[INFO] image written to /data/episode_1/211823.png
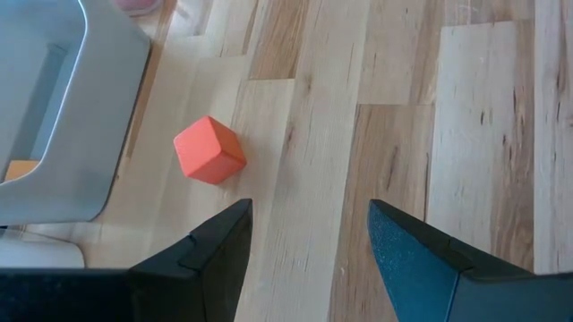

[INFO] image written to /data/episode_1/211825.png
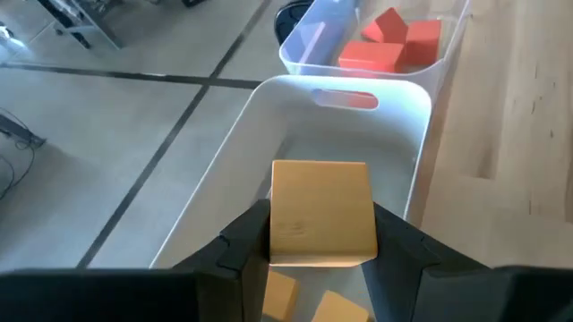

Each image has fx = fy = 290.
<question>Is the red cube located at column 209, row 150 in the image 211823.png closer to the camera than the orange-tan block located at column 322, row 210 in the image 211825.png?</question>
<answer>No.</answer>
